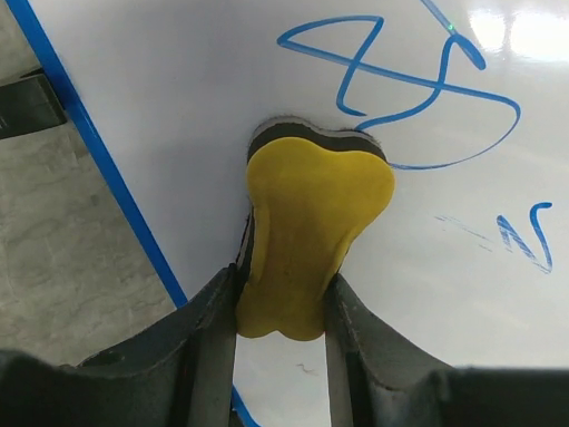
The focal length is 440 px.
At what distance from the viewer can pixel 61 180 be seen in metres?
0.16

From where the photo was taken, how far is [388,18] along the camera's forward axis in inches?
4.64

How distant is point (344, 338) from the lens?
0.293 feet

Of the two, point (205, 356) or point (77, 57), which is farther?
point (77, 57)

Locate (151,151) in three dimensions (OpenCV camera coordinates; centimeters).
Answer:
(-4.0, -1.9, 13.3)

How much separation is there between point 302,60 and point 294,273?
0.198ft

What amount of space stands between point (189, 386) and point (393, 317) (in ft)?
0.38

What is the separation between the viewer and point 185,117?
12.7cm

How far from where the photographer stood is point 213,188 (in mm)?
139

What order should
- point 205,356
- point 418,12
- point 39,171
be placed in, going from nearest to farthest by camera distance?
1. point 205,356
2. point 418,12
3. point 39,171

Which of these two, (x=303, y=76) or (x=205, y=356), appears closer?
(x=205, y=356)

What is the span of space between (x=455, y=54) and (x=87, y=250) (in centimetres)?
14.4

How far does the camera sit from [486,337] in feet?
0.58

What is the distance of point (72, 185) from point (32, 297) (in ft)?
0.15

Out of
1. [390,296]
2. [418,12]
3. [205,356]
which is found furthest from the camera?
[390,296]

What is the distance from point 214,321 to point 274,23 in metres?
0.08

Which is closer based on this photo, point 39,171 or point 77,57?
point 77,57

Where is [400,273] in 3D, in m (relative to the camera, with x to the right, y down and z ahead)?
(0.045, 0.023, 0.167)

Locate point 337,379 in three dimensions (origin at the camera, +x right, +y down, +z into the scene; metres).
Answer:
(0.011, 0.035, 0.091)

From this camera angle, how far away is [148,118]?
0.419 ft

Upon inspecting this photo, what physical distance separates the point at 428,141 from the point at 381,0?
44 mm

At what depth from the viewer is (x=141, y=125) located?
0.13 metres

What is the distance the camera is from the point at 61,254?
0.537ft
